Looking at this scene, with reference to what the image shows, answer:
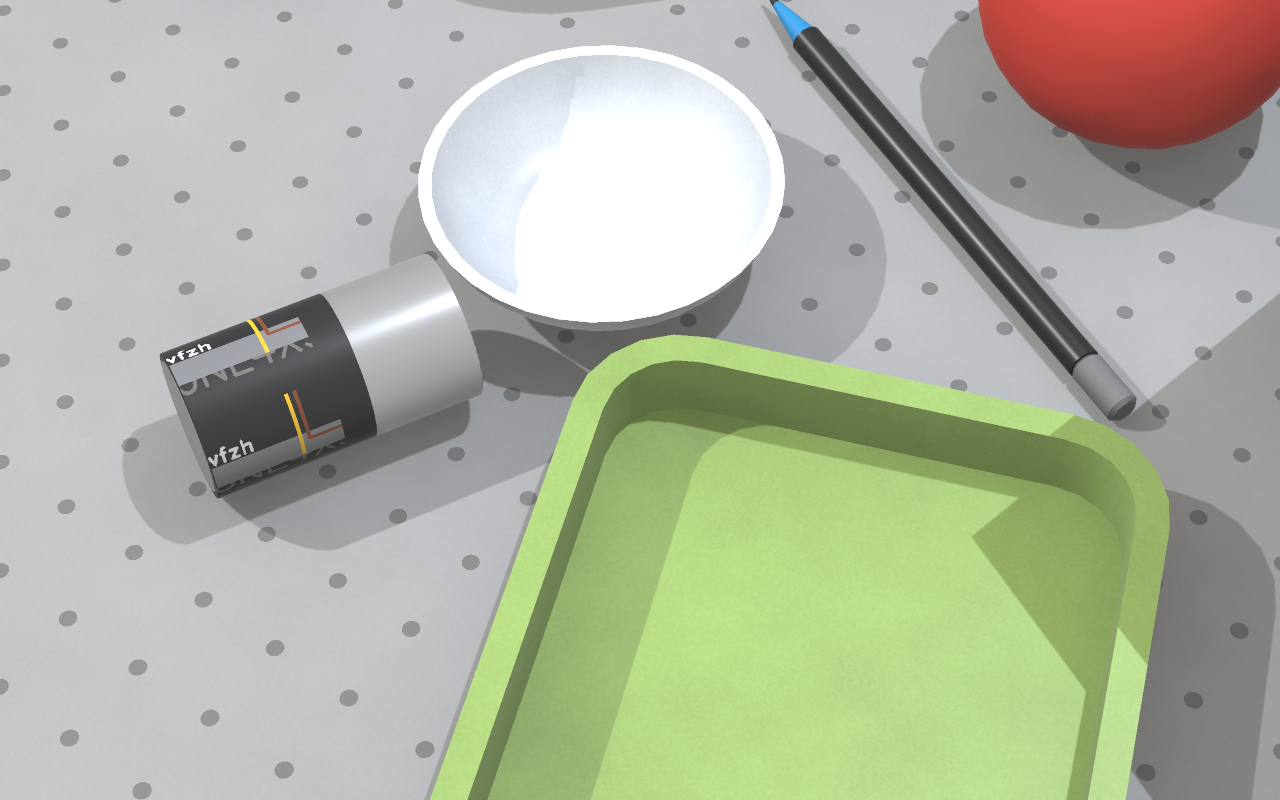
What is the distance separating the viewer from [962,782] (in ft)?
1.465

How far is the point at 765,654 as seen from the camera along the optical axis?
0.464 meters

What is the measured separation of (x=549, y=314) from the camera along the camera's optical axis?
19.37 inches

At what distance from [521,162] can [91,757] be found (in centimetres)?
17.2

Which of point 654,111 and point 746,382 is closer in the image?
point 746,382

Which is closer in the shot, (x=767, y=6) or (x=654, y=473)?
(x=654, y=473)

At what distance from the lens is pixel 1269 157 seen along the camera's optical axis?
0.545 m

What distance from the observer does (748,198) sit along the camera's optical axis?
52.3 cm

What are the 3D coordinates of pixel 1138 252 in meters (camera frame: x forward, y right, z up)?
(0.528, 0.115, 0.034)

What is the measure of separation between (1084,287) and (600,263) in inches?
4.37

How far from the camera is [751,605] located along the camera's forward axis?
0.470 meters

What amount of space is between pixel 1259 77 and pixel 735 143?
11.8 cm

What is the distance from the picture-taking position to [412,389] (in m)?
0.481

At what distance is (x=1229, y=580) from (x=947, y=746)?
74mm

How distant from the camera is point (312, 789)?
17.73 inches

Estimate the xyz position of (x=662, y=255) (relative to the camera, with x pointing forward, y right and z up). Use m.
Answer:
(0.524, 0.005, 0.033)

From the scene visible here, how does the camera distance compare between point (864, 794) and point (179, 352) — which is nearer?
point (864, 794)
